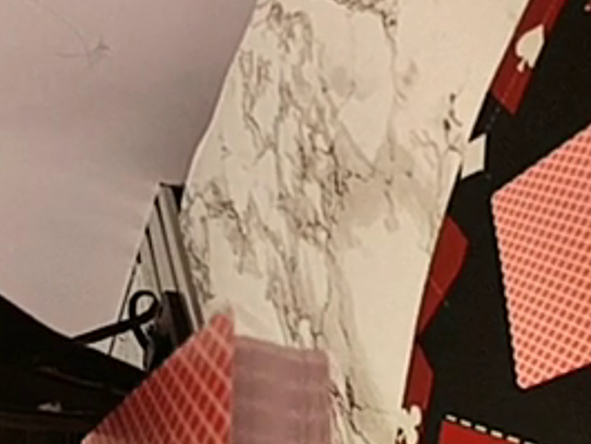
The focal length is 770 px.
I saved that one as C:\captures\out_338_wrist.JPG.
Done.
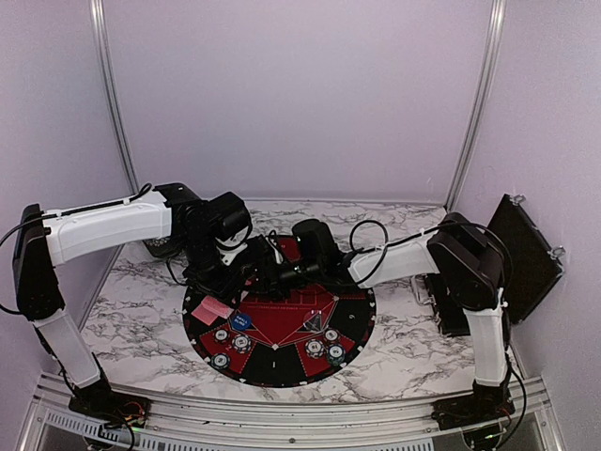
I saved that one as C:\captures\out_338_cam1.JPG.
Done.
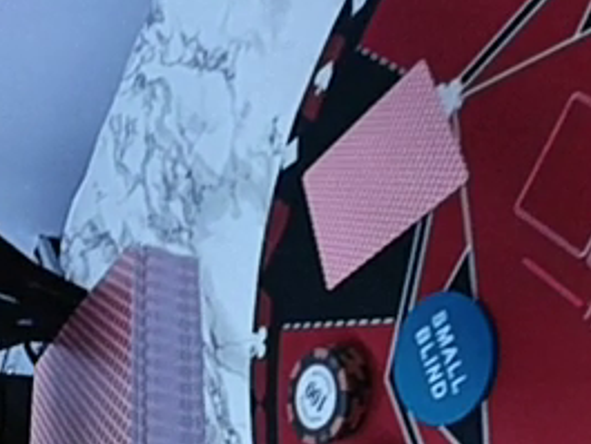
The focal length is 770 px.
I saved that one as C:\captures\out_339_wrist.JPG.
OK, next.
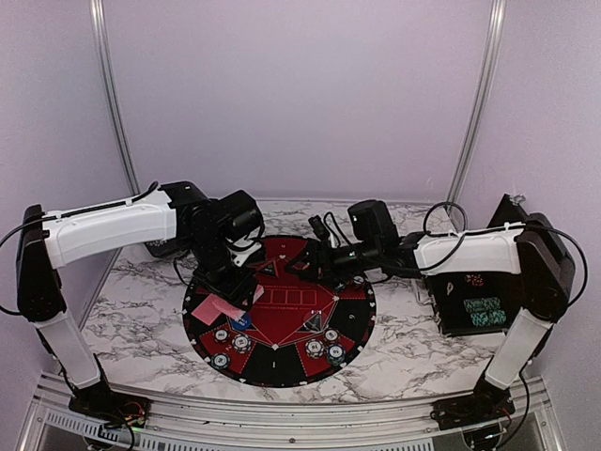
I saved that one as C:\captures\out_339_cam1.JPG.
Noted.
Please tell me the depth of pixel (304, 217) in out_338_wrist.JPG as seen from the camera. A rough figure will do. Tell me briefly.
Close to 0.37 m.
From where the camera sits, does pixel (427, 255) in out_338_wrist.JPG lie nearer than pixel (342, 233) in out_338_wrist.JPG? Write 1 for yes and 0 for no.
1
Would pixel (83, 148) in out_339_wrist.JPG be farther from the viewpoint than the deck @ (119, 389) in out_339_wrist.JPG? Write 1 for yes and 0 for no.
1
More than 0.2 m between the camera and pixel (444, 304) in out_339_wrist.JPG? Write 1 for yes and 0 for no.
1
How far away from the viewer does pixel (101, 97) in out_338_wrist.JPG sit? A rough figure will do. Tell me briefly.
It's 0.58 m away.
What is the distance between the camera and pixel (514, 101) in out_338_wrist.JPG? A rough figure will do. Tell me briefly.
Somewhere near 0.24 m.
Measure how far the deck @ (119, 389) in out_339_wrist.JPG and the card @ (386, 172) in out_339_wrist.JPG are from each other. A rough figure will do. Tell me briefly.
That's roughly 0.18 m.
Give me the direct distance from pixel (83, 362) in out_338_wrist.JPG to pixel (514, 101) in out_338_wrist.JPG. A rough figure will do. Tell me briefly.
Around 0.17 m, point to point.
